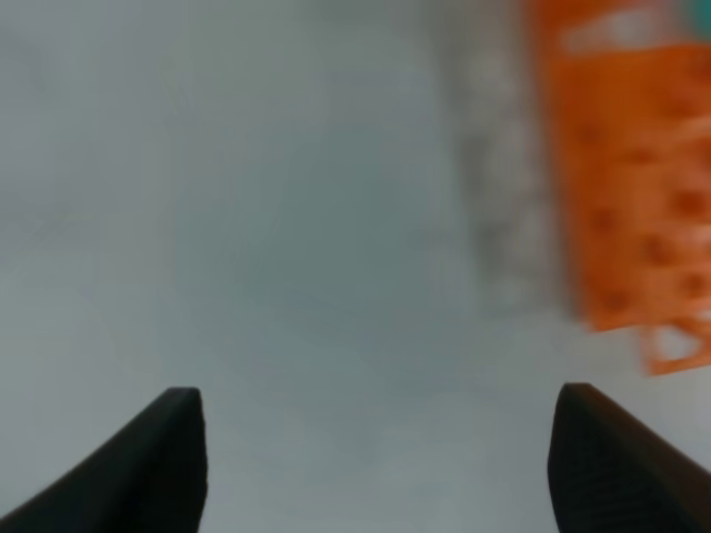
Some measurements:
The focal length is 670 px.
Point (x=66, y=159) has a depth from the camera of 22.4 centimeters.
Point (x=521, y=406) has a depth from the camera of 25.5 centimeters.
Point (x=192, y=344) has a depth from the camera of 24.0 centimeters.
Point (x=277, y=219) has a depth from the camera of 23.4 centimeters.
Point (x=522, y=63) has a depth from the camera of 23.1 centimeters.
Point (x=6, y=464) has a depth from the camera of 24.3 centimeters.
